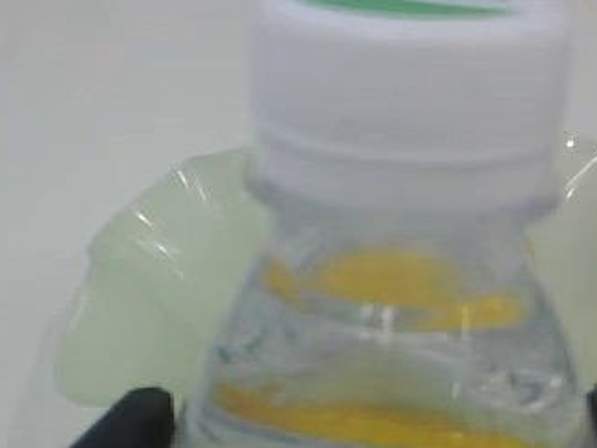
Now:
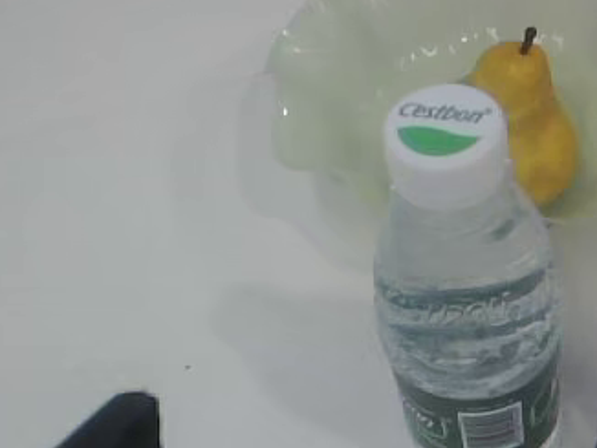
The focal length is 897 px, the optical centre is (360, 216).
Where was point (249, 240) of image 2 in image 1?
out of view
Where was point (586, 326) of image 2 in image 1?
out of view
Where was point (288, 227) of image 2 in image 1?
out of view
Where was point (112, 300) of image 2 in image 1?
out of view
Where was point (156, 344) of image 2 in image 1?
out of view
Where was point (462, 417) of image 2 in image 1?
out of view
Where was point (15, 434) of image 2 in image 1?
out of view
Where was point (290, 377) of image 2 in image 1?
out of view
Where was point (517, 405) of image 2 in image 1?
out of view
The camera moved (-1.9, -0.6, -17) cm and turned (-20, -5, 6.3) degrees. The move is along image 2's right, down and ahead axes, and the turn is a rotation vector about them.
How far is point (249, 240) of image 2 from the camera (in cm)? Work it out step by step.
Match in image 1: out of view, so can't triangulate
Depth by eye: about 45.3 cm
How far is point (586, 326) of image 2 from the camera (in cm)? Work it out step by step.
Match in image 1: out of view, so can't triangulate
Depth by eye: about 38.9 cm
